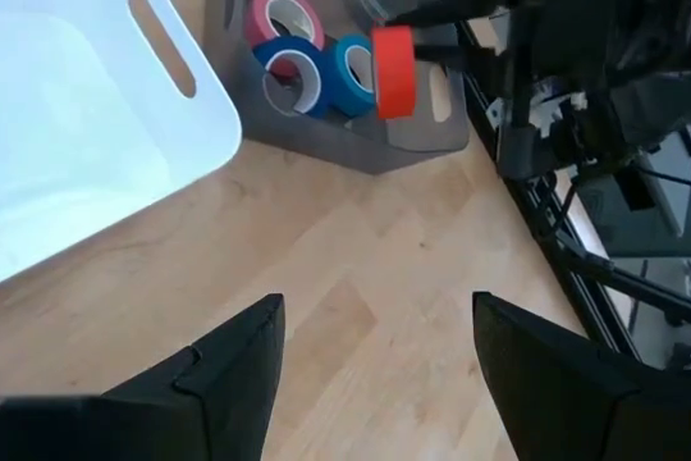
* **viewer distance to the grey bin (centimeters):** 30.7
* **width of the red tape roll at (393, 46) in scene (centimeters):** 2.6
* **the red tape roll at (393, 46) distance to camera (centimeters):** 26.0
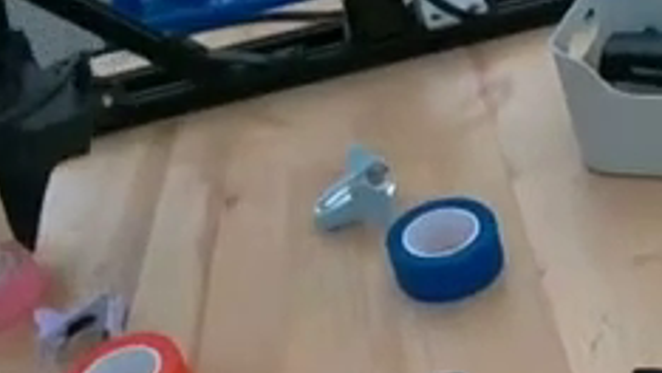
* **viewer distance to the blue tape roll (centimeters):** 50.4
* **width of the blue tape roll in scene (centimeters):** 5.6
